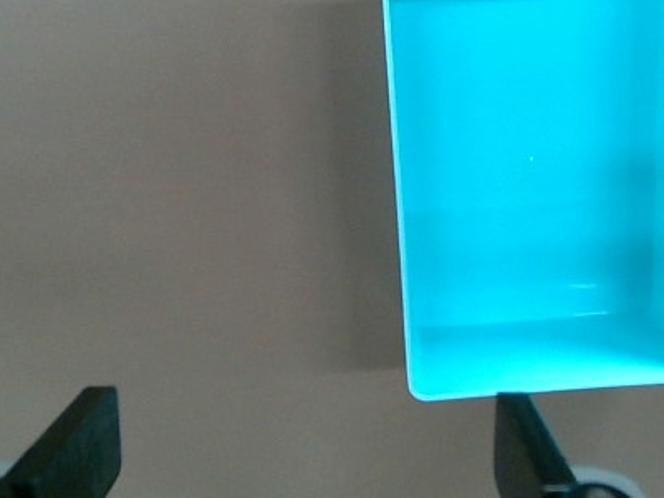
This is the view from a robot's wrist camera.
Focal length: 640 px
what correction lines the end effector up with the turquoise bin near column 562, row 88? horizontal and vertical
Answer in a sentence.
Pointing the fingers straight at the turquoise bin calls for a shift of 190 mm right and 84 mm up.
Estimate how far from the lens the turquoise bin is. Answer in a sentence.
Judging by eye, the turquoise bin is 541 mm from the camera.
